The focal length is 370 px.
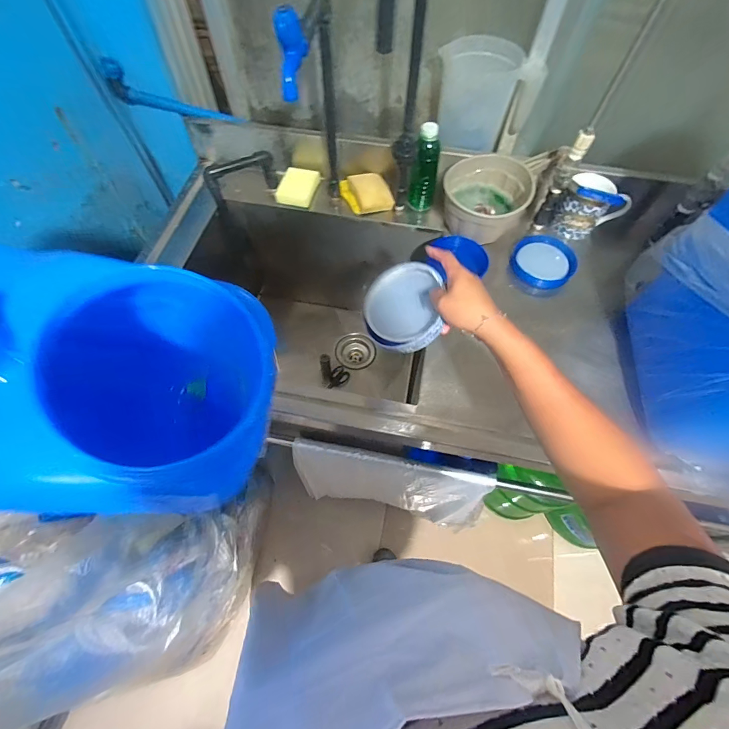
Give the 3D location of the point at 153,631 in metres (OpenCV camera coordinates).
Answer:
(-0.417, 0.527, 0.731)

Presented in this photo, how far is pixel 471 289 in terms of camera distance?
443mm

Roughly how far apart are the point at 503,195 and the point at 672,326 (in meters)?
0.43

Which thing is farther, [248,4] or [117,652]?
[248,4]

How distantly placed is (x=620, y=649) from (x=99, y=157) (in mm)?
1149

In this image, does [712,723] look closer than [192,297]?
Yes

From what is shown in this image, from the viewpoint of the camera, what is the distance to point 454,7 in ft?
2.31

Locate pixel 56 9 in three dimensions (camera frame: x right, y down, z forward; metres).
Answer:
(-0.556, -0.641, 0.668)

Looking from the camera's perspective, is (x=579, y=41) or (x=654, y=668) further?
(x=579, y=41)

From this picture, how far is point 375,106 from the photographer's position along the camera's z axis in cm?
86.8

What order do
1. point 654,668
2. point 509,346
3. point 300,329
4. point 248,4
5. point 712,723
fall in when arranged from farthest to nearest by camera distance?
1. point 300,329
2. point 248,4
3. point 509,346
4. point 654,668
5. point 712,723

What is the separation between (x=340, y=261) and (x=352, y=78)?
400 mm

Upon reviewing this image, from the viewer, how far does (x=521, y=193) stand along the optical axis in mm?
778

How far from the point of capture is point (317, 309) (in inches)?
45.29

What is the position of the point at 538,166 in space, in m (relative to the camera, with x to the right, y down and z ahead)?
(0.350, -0.398, 0.743)

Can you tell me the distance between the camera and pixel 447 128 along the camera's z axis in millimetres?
772

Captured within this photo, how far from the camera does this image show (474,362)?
0.69 m

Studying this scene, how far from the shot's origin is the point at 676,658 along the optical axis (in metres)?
0.19

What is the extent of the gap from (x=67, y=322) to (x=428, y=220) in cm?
80.6

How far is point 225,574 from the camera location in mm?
903

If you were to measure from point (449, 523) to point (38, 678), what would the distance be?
0.95m

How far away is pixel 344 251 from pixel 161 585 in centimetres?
85.7

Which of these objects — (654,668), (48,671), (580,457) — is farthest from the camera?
(48,671)
